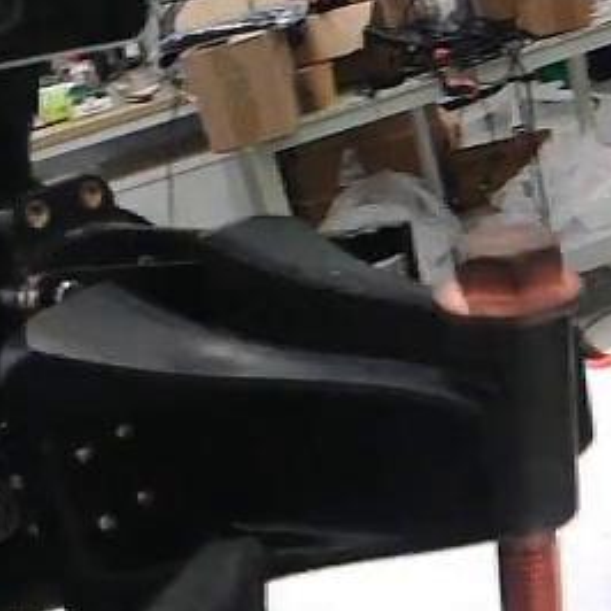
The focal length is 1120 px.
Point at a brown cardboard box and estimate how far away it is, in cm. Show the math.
Location: (240, 76)
Edges: (231, 40), (260, 141)
Size in the image = sqrt((260 - 231)**2 + (141 - 40)**2) = 105 px
Actual size ~ 19.7 cm
Depth = focal length * actual size / size in the image = 1120 * 19.7 / 105 = 210.1 cm
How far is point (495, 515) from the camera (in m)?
0.15
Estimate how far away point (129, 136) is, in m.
2.80
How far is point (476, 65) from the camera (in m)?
2.29
